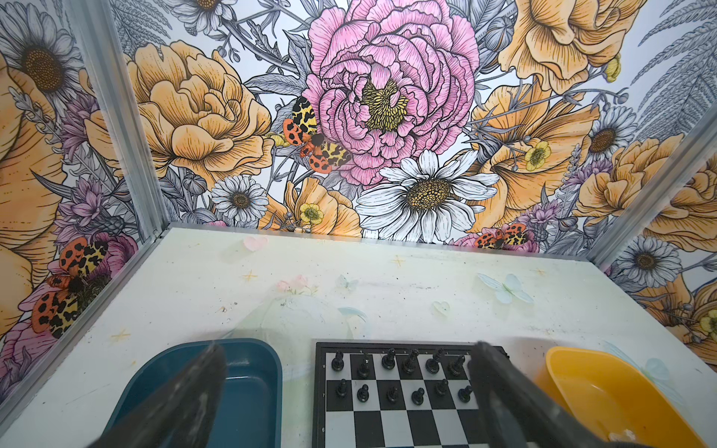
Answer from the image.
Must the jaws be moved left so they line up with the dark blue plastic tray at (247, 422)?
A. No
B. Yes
B.
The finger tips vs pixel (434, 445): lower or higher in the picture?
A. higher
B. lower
A.
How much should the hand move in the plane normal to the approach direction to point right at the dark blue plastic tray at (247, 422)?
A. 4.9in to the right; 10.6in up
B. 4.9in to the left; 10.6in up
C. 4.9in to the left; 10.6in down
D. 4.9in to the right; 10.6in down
C.
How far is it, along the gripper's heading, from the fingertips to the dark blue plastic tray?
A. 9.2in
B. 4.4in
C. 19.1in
B.
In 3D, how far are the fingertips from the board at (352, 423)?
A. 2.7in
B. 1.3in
B.
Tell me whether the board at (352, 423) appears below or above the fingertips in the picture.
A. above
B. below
B.
